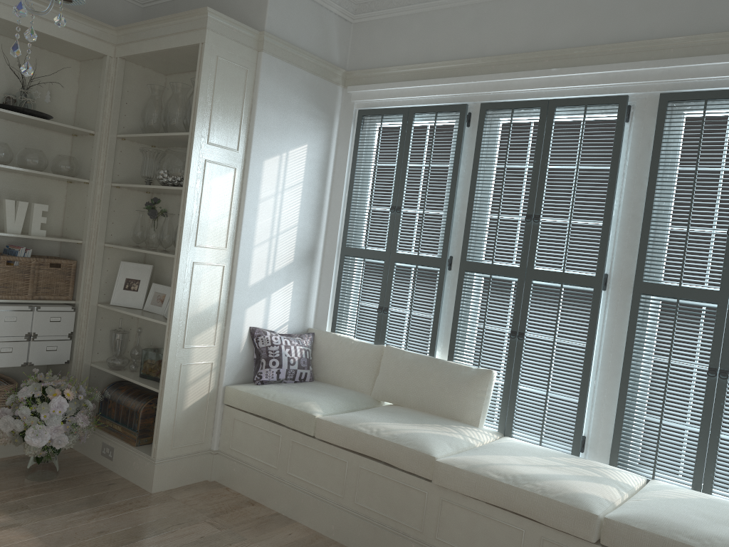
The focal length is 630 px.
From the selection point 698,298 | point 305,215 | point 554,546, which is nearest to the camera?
point 554,546

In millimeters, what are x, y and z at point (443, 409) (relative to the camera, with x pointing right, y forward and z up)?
(465, 3698, -794)

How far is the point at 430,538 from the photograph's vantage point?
9.95 feet

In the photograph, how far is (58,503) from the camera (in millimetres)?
3405

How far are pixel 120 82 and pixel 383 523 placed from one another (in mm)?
3229

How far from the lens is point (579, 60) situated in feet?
11.5

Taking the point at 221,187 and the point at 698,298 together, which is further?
the point at 221,187

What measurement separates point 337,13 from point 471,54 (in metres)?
1.06

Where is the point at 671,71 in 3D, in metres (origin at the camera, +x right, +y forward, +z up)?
(1.56, 3.20, 1.02)

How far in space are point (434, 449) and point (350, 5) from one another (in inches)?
122

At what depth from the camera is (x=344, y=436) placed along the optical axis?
11.1 feet

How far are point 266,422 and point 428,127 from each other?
83.9 inches

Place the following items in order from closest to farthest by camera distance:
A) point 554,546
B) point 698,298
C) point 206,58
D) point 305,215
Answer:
point 554,546, point 698,298, point 206,58, point 305,215

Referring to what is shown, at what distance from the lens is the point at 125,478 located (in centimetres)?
385

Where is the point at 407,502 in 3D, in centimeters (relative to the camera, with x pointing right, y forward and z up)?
(21, 312, -113)

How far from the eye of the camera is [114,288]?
4.27 metres

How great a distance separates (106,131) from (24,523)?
8.02 feet

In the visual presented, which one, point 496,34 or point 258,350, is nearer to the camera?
point 496,34

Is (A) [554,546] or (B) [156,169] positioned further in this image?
(B) [156,169]

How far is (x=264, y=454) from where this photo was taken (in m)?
3.75

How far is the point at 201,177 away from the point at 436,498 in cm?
220

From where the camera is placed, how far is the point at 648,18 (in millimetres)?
3288

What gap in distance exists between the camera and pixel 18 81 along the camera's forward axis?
4.11 meters
